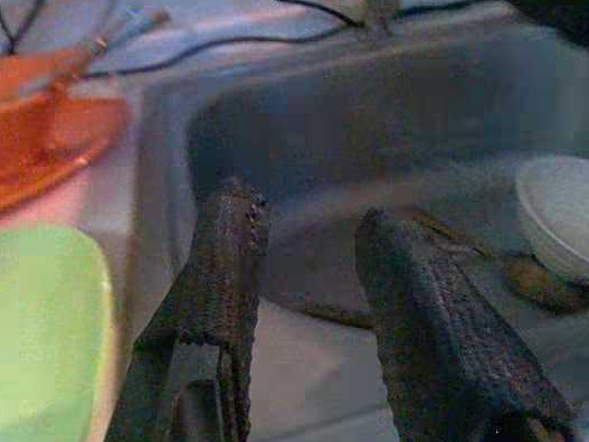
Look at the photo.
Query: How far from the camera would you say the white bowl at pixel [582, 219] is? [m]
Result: It's 0.441 m away.
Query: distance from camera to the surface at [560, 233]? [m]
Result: Looks like 0.411 m.
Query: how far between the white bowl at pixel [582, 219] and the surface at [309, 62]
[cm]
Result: I'd say 30.6 cm.
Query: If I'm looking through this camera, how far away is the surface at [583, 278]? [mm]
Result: 399 mm from the camera.
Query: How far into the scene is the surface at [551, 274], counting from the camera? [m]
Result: About 0.424 m.
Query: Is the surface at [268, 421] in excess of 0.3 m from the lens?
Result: no
